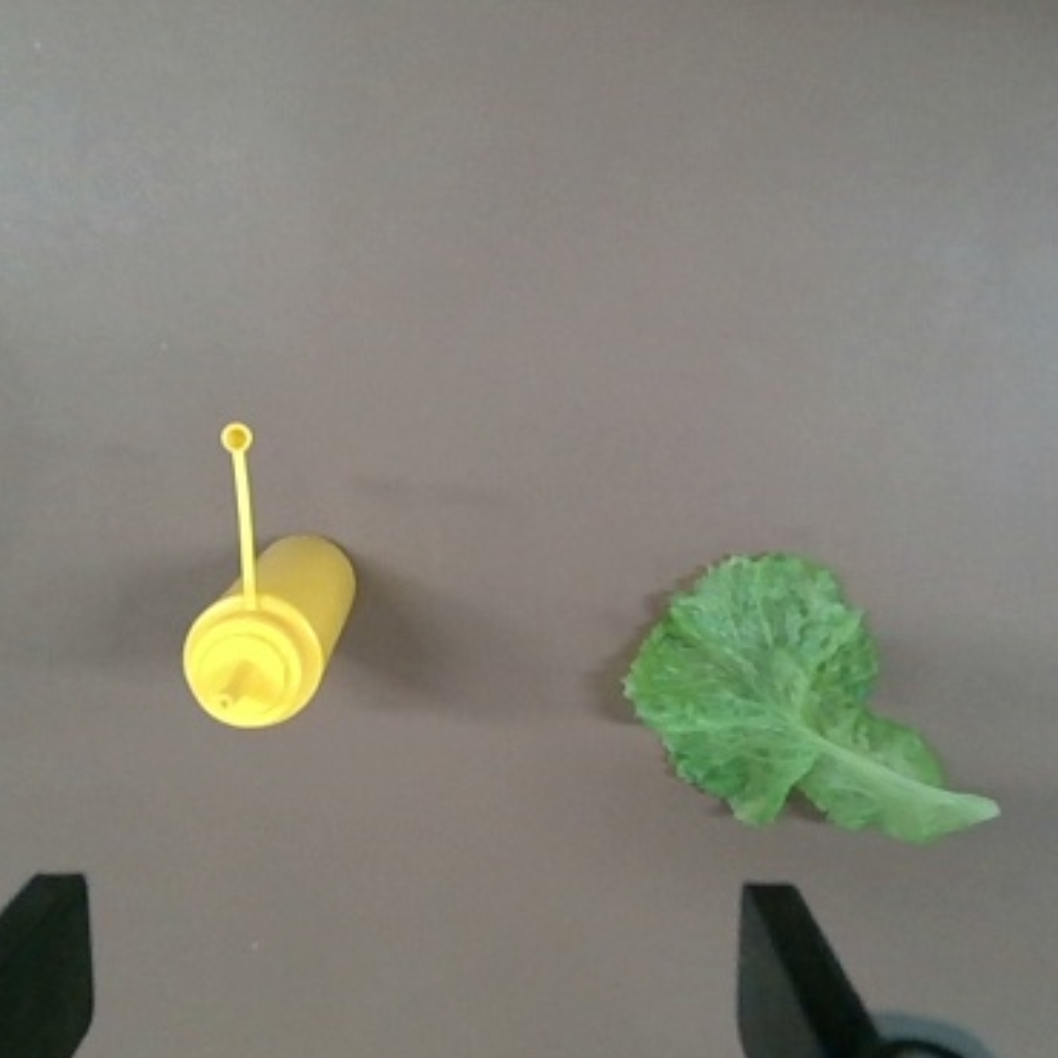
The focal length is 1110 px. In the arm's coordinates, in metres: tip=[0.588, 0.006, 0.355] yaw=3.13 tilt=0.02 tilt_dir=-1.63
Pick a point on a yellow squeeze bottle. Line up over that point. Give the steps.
Yellow squeeze bottle: at (256, 649)
Going straight down, the gripper lands at: (466, 560)
Error right in the picture ≈ -0.067 m
Error up in the picture ≈ -0.007 m
Picture right, in the arm's axes = (cos(yaw), sin(yaw)) = (cos(3.13), sin(3.13)) = (-1.000, 0.012)
Picture up, in the arm's axes = (-sin(yaw), cos(yaw)) = (-0.012, -1.000)
Move = error right * picture right + error up * picture up = -0.067 * (-1.000, 0.012) + (-0.007) * (-0.012, -1.000) = (0.067, 0.006) m
Goal = tip + move = (0.588, 0.006) + (0.067, 0.006) = (0.655, 0.012) m
Length of the move = sqrt(0.067^2 + 0.006^2) = 0.067 m
Lined up already (within 0.02 m)? 0.067 >= 0.02, so no
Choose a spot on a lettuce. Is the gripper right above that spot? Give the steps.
Lettuce: at (755, 672)
Going straight down, the gripper lands at: (466, 560)
Error right in the picture ≈ 0.132 m
Error up in the picture ≈ -0.049 m
Picture right, in the arm's axes = (cos(yaw), sin(yaw)) = (cos(3.13), sin(3.13)) = (-1.000, 0.012)
Picture up, in the arm's axes = (-sin(yaw), cos(yaw)) = (-0.012, -1.000)
Move = error right * picture right + error up * picture up = 0.132 * (-1.000, 0.012) + (-0.049) * (-0.012, -1.000) = (-0.131, 0.051) m
Goal = tip + move = (0.588, 0.006) + (-0.131, 0.051) = (0.457, 0.057) m
Length of the move = sqrt((-0.131)^2 + 0.051^2) = 0.141 m
Lined up (within 0.02 m)? 0.141 >= 0.02, so no
